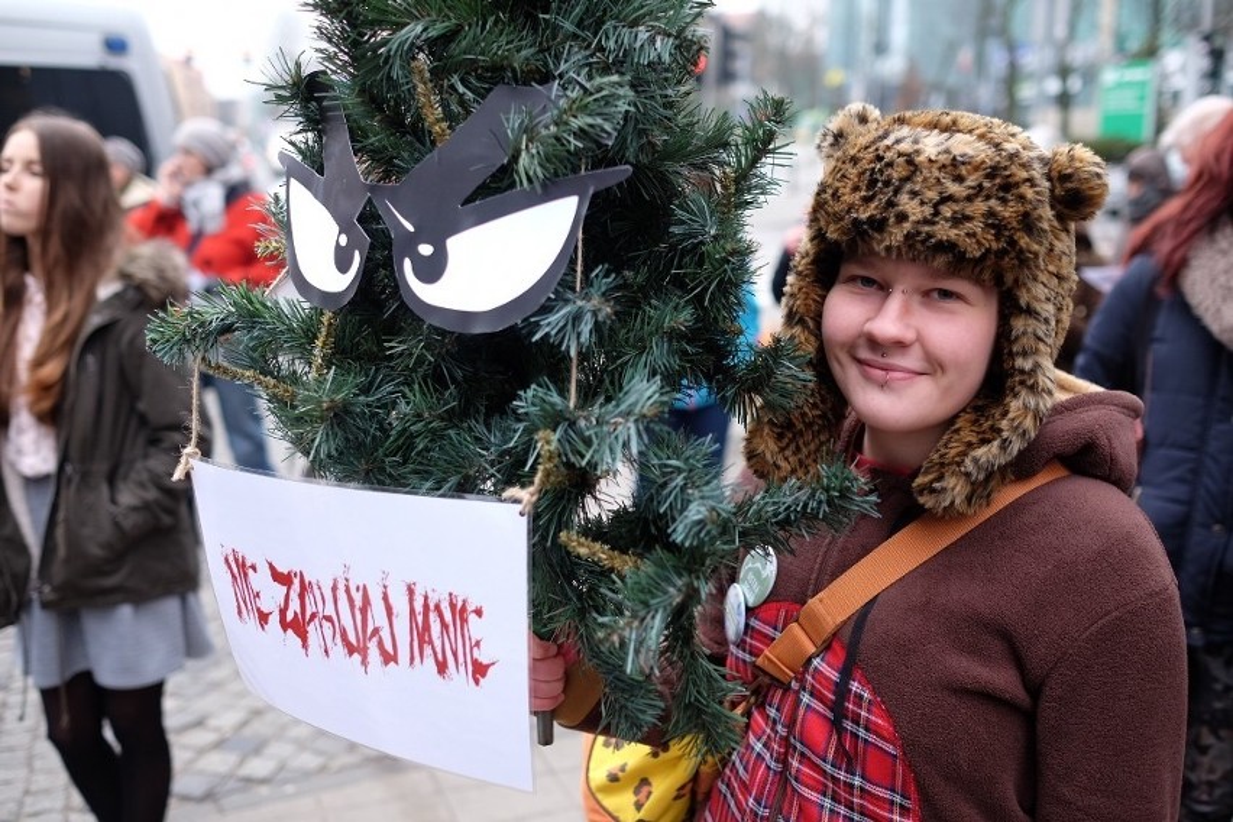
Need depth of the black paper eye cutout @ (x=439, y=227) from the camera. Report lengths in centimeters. Estimated at 127.0 cm.
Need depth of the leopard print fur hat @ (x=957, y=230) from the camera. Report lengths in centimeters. Estimated at 136.8 cm.
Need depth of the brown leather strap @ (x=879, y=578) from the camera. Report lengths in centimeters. Estimated at 147.8 cm.
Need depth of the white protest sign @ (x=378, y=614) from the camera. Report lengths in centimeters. Estimated at 131.4 cm.
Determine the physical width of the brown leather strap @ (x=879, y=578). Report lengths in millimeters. About 33 mm, judging by the image.
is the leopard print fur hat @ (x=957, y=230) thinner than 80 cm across yes
